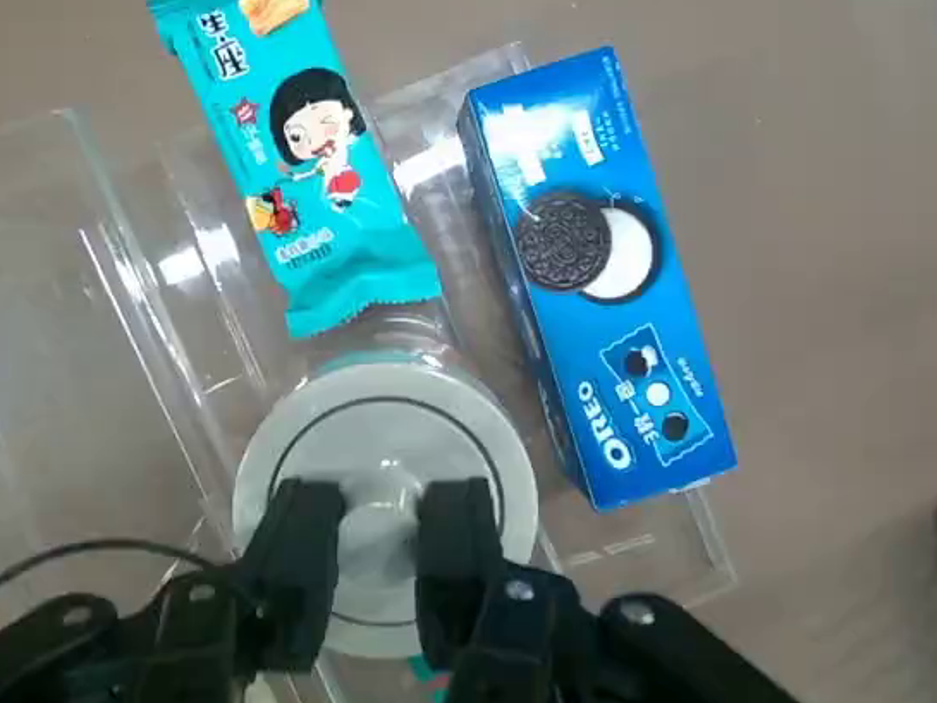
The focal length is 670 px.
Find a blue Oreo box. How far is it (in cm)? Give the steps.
Pixel: (571, 208)
Endpoints: (529, 72), (662, 492)
Span in pixels = sqrt((662 - 529)**2 + (492 - 72)**2) = 441 px
Actual span ~ 17.5 cm
Depth = focal length * actual span / span in pixels = 670 * 17.5 / 441 = 26.6 cm
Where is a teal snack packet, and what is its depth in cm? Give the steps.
Pixel: (246, 30)
Endpoints: (230, 173), (363, 120)
Span in pixels = sqrt((363 - 230)**2 + (173 - 120)**2) = 143 px
Actual span ~ 4.6 cm
Depth = focal length * actual span / span in pixels = 670 * 4.6 / 143 = 21.6 cm
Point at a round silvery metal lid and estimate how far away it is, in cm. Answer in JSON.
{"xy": [380, 428], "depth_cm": 16.5}
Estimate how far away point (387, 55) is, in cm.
33.5
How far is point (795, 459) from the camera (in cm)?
35.6
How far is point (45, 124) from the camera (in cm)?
32.7
